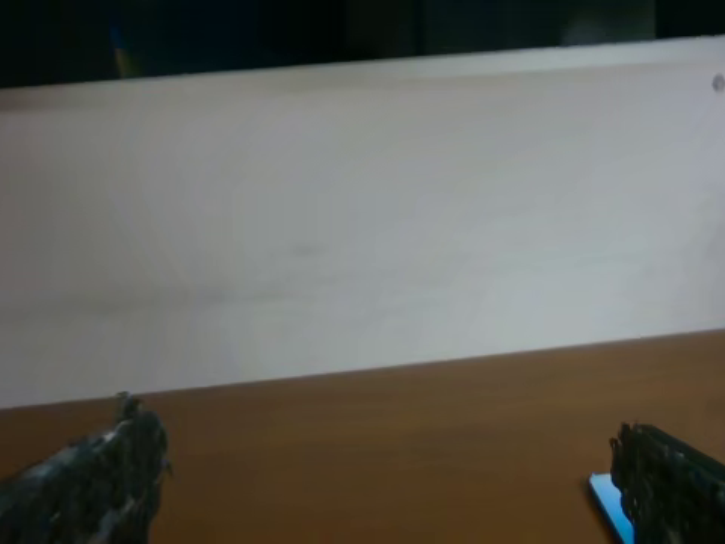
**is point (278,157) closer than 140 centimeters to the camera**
yes

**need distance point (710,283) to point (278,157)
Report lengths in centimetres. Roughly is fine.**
60 centimeters

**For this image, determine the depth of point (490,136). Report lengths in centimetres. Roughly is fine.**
59 centimeters

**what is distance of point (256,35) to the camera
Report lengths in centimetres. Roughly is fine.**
60 centimeters

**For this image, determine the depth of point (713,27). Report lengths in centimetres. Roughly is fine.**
58 centimeters

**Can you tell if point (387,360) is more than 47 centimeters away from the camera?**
yes

